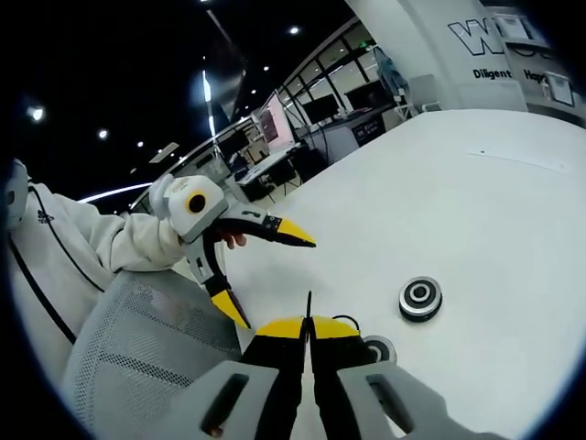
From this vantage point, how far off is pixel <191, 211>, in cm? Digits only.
19.9

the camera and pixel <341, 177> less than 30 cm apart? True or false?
false

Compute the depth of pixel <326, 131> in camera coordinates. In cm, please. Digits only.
211.6

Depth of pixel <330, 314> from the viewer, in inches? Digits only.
7.9

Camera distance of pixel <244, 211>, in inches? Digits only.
9.8

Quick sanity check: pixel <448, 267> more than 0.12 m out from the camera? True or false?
true

